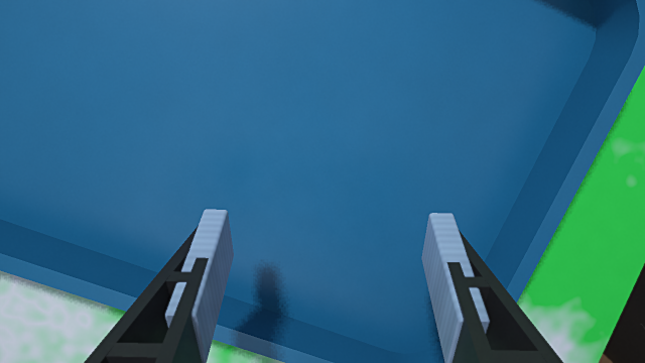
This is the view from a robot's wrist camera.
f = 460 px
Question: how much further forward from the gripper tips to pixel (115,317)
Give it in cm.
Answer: 2 centimetres forward.

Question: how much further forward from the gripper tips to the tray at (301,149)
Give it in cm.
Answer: 5 centimetres forward.

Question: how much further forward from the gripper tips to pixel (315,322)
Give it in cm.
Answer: 2 centimetres forward.

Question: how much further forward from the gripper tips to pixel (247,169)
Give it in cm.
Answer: 4 centimetres forward.

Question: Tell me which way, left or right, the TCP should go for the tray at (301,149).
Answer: Left, I think.

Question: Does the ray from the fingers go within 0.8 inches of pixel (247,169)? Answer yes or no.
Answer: no

